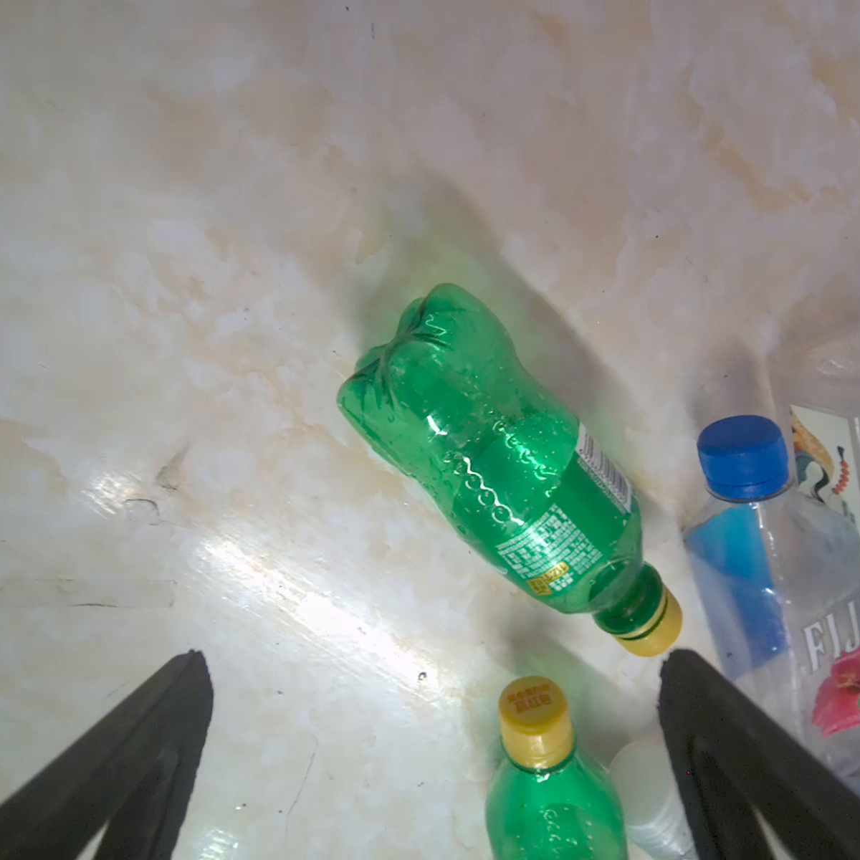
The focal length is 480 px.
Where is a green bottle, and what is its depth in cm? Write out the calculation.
Pixel: (443, 401)
Edges: (470, 545), (586, 429)
Span in the image = √((586 - 470)² + (545 - 429)²) = 164 px
Actual span ≈ 5.5 cm
Distance = focal length × actual span / span in the image = 480 × 5.5 / 164 = 16.1 cm
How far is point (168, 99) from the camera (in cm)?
17.0
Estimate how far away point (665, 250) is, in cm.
20.8
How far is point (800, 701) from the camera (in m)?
0.201
